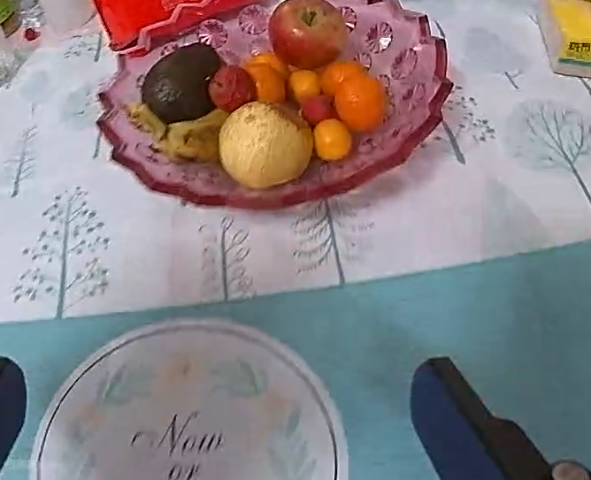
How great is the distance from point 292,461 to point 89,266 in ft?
0.70

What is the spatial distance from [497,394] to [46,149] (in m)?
0.44

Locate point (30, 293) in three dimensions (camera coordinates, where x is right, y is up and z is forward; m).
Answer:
(-0.205, -0.044, 0.385)

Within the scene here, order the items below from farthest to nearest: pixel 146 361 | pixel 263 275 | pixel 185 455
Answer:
pixel 263 275 > pixel 146 361 > pixel 185 455

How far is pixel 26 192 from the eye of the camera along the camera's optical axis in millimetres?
446

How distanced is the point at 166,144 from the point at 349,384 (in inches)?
8.13

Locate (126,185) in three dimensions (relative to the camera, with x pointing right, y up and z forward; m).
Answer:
(-0.141, 0.046, 0.437)

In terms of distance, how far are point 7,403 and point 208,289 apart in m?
0.27

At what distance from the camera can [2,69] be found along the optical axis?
0.54 metres

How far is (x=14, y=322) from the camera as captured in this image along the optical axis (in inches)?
14.60

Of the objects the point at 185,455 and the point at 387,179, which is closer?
the point at 185,455

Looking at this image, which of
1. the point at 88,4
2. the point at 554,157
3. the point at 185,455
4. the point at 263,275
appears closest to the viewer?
the point at 185,455

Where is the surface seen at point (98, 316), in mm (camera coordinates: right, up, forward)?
(-140, -56, 368)

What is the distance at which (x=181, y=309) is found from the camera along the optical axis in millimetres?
366

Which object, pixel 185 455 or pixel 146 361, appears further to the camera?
pixel 146 361

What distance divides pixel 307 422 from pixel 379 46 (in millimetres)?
310

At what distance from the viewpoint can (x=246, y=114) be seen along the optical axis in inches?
14.30

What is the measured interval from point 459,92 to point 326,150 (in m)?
0.16

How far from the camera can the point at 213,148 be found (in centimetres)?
39.6

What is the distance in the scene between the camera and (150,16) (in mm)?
514

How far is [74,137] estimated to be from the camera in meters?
0.48

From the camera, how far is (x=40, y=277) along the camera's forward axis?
392mm

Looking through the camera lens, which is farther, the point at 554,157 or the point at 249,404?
the point at 554,157
